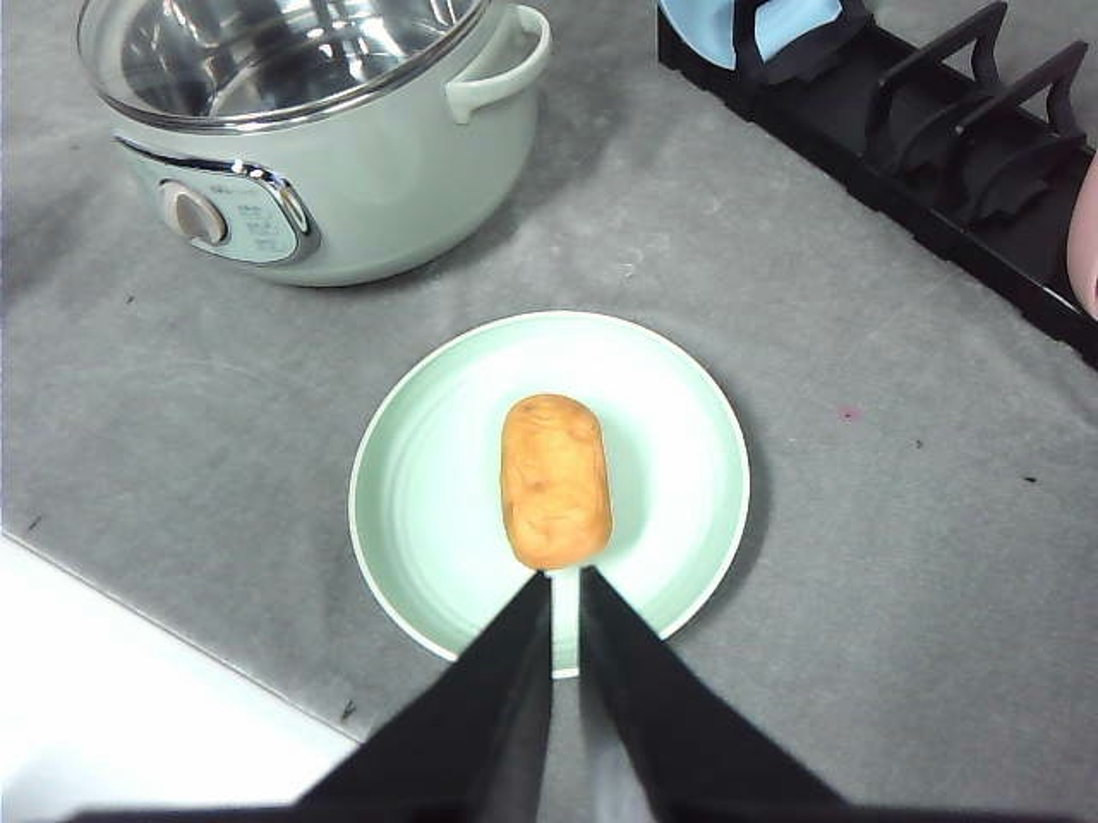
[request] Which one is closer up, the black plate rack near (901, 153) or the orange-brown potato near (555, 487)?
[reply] the orange-brown potato
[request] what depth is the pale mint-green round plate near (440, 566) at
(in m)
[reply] about 0.387 metres
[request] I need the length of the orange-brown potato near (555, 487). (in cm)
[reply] about 8.4 centimetres
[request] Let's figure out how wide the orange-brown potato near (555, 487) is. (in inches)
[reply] about 1.9 inches
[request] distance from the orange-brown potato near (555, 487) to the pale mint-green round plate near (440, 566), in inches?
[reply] about 3.2 inches
